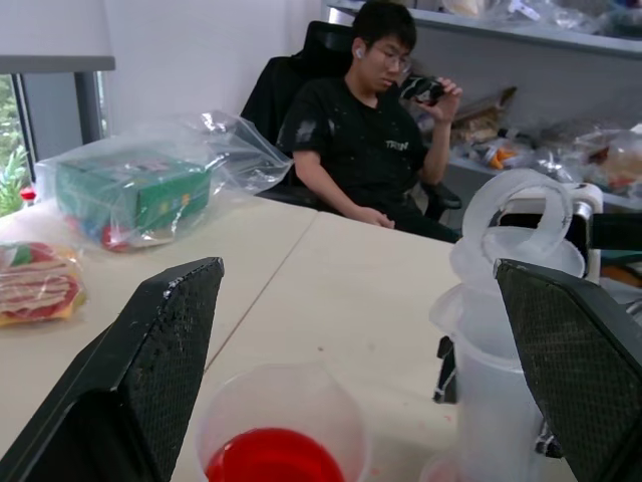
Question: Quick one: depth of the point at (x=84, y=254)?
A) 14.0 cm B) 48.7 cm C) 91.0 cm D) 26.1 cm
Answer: B)

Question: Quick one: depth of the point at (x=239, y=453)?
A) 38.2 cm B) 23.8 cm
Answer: B)

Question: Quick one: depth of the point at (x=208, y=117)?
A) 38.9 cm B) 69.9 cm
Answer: B)

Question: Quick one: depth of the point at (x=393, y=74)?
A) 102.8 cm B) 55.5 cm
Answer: A)

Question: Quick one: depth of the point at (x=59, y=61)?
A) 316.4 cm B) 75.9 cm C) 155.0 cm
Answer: B)

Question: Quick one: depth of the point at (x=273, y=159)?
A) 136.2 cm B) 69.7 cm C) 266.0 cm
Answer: B)

